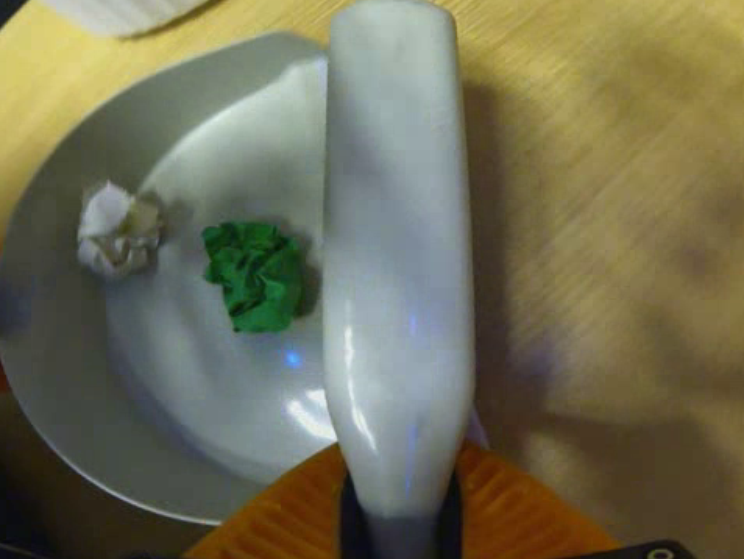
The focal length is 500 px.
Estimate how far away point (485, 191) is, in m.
0.191
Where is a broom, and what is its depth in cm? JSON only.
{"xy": [396, 259], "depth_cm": 11.8}
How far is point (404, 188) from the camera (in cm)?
12.2
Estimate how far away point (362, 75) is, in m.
0.128
